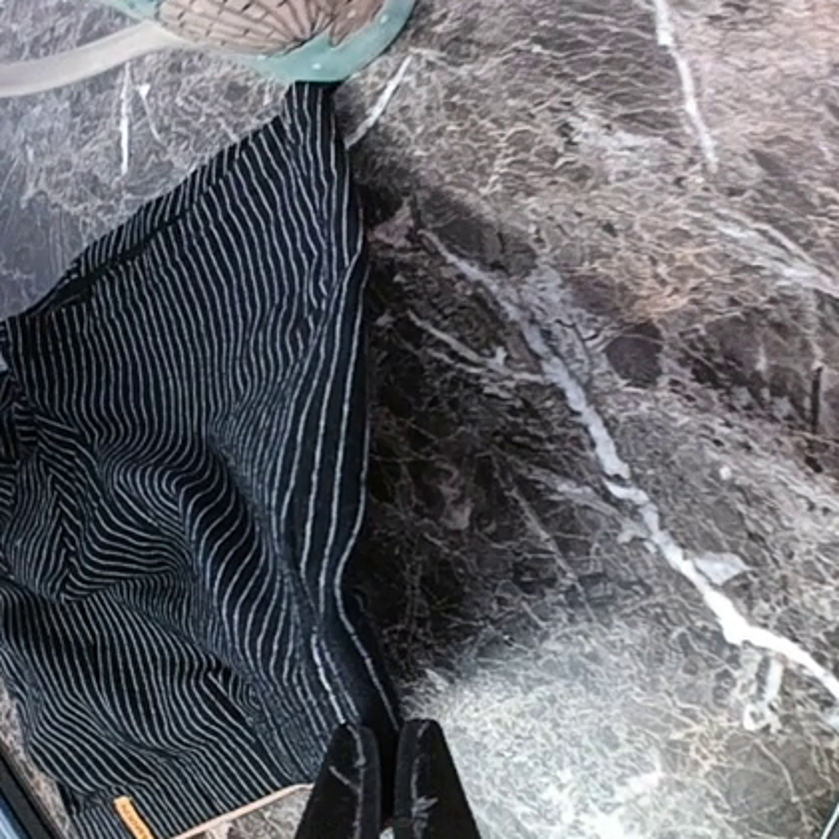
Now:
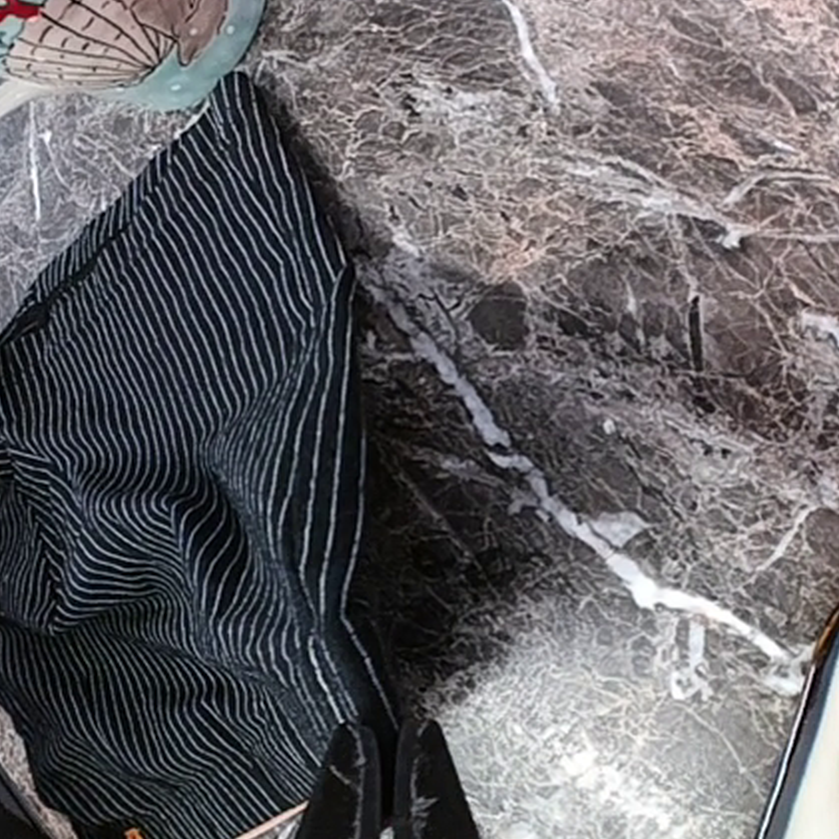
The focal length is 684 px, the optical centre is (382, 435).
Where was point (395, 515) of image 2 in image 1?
[501, 529]
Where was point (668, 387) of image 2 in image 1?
[784, 445]
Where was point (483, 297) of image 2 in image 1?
[621, 333]
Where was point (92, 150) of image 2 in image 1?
[198, 112]
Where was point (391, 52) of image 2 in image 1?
[552, 77]
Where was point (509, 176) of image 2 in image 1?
[660, 222]
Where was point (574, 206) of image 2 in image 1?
[720, 263]
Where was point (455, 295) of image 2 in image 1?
[593, 327]
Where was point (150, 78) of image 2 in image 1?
[295, 52]
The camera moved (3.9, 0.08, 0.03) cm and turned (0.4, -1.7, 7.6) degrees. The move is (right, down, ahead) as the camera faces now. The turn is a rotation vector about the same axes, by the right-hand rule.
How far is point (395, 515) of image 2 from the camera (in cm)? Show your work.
In image 1: (501, 529)
Lens distortion: small
Without the rotation = (501, 529) rotated by (-0.4, 1.7, -7.6) degrees = (534, 516)
Disparity in x = 534 − 395 = 139 px
Pixels from centre = 534 − 382 = 152 px
Depth = (focal length × move right − pixels from centre × move ahead) / disparity = (684 × 3.9 − 152 × 0.03) / 139 = (2667.6 − 4.56) / 139 = 2663.04 / 139 = 19.2 cm
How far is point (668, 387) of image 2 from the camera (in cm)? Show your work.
In image 1: (784, 445)
Lens distortion: too large to triangulate
Estimated depth ≈ 14.7 cm
